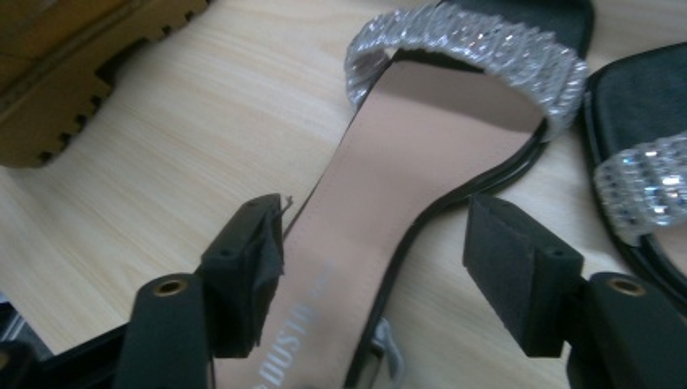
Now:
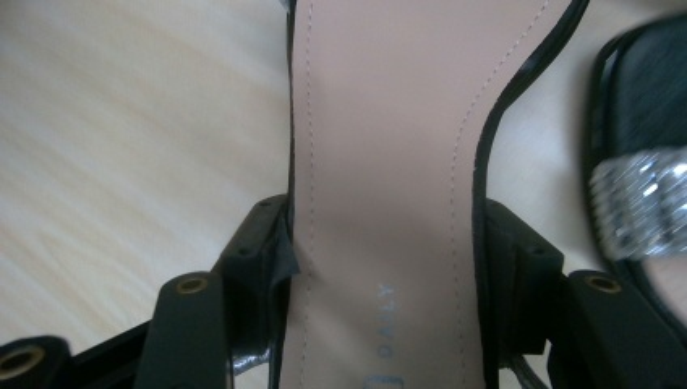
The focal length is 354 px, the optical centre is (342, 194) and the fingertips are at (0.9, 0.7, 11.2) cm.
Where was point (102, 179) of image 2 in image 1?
[181, 216]
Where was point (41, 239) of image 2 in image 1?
[121, 270]
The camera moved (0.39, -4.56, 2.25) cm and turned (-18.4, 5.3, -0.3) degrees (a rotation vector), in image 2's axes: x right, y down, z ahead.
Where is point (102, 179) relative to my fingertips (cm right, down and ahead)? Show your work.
In image 1: (181, 216)
Lens distortion: small
Without the rotation = (181, 216) rotated by (18.4, -5.3, 0.3) degrees = (133, 97)
Shift in y = 97 − 179 = -82 px
Pixels from centre = 97 − 194 = -97 px
Depth = (focal length × move down − pixels from centre × move ahead) ÷ shift = (354 × (-4.56) − (-97) × 2.25) ÷ (-82) = (-1614.24 − (-218.25)) ÷ (-82) = -1395.99 ÷ (-82) = 17.0 cm
Right of the camera ≈ -11.7 cm
Down from the camera ≈ -0.7 cm
Offset = (right, down, depth) − fingertips = (-11.7, -0.7, 17.0) − (0.9, 0.7, 11.2) = (-12.6, -1.4, 5.8) cm
If I closed now, would that point be between the fingertips? no
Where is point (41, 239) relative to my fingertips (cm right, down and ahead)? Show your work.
In image 1: (121, 270)
Lens distortion: small
Without the rotation = (121, 270) rotated by (18.4, -5.3, 0.3) degrees = (77, 155)
Shift in y = 155 − 239 = -84 px
Pixels from centre = 155 − 194 = -39 px
Depth = (focal length × move down − pixels from centre × move ahead) ÷ shift = (354 × (-4.56) − (-39) × 2.25) ÷ (-84) = (-1614.24 − (-87.75)) ÷ (-84) = -1526.49 ÷ (-84) = 18.2 cm
Right of the camera ≈ -15.7 cm
Down from the camera ≈ 2.3 cm
Offset = (right, down, depth) − fingertips = (-15.7, 2.3, 18.2) − (0.9, 0.7, 11.2) = (-16.6, 1.6, 7.0) cm
If I closed now, would that point be between the fingertips? no
